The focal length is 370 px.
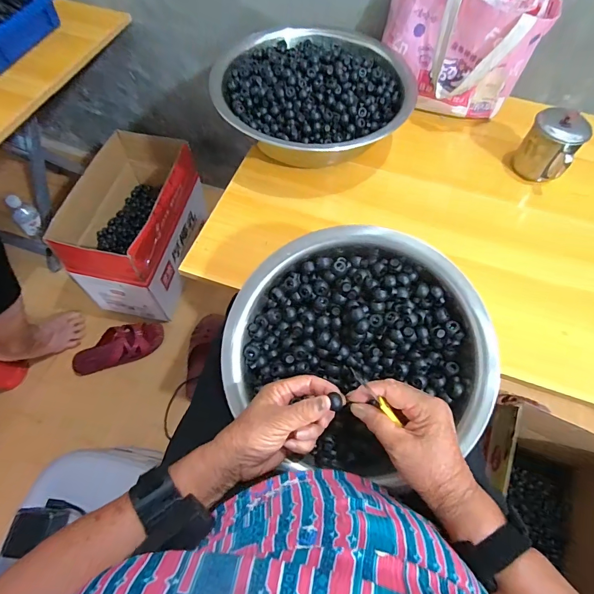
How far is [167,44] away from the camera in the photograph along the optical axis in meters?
0.90

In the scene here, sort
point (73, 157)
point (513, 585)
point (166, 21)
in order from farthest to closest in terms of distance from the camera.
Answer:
point (73, 157), point (166, 21), point (513, 585)

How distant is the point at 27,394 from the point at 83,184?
53.1 centimetres

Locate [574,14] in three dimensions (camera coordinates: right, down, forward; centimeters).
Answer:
(47.3, -48.2, 62.8)

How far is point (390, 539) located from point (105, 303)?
963 millimetres

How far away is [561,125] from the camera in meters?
0.57

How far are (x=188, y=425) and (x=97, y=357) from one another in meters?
0.60

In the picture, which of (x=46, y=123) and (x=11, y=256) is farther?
(x=46, y=123)

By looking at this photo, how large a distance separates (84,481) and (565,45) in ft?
3.59

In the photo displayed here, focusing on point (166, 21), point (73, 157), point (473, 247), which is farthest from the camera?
point (73, 157)

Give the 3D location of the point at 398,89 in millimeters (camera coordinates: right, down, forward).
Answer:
(172, -351, 624)

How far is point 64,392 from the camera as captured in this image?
91.5cm

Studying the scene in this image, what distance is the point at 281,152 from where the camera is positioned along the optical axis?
64.4cm

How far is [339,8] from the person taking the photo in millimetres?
752

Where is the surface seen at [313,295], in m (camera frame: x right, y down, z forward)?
(0.020, -0.001, 0.433)

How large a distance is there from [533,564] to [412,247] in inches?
11.73

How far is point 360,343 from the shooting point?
42.7 centimetres

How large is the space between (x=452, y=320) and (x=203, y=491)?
306 millimetres

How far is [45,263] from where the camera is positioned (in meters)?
1.11

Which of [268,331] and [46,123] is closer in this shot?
[268,331]

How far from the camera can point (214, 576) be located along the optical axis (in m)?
0.21

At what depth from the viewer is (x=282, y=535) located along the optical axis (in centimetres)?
25.2

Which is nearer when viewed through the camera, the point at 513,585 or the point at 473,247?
the point at 513,585
